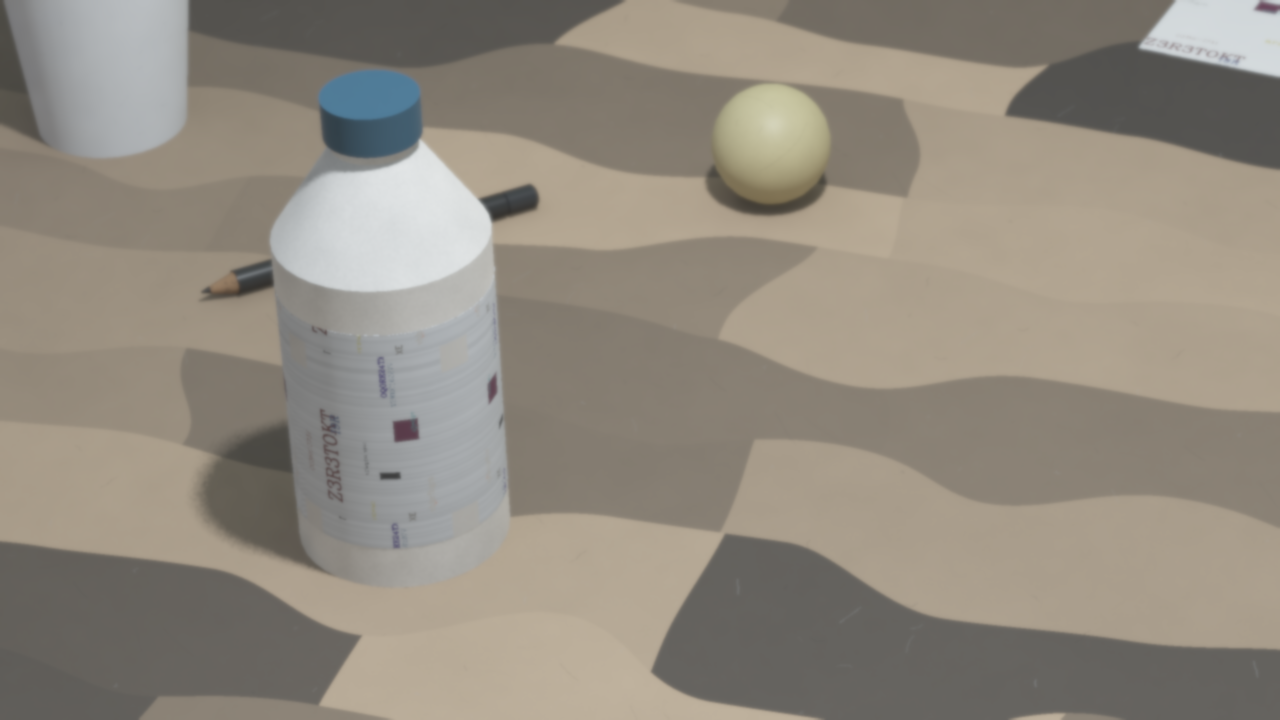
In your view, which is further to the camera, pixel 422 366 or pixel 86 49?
pixel 86 49

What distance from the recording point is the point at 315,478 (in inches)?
44.74

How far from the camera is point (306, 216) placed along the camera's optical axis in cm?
109.7

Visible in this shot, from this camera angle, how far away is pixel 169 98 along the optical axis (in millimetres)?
1375

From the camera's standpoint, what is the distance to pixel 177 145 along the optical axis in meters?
1.382

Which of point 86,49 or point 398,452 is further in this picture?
point 86,49

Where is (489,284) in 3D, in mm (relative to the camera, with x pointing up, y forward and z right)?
(23, 1115, -45)

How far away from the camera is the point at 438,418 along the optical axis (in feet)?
3.664

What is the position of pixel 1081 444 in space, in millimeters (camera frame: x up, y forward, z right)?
(-27, 1200, 143)

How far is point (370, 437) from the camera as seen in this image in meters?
1.116

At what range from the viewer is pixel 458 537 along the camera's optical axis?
114.4cm

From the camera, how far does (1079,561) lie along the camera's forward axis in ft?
3.762

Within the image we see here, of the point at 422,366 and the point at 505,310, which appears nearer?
the point at 422,366

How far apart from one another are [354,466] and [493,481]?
48 millimetres

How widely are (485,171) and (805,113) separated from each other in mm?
126

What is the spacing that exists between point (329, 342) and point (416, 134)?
0.068 metres

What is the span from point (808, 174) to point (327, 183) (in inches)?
10.54

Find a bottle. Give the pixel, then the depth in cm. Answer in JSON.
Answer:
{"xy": [390, 348], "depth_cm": 109.8}
